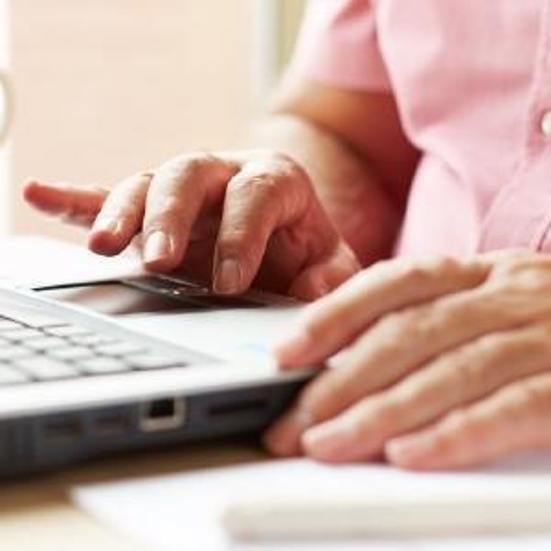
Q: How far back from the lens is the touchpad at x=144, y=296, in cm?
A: 104.8cm
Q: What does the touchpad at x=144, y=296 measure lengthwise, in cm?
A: 10.4cm
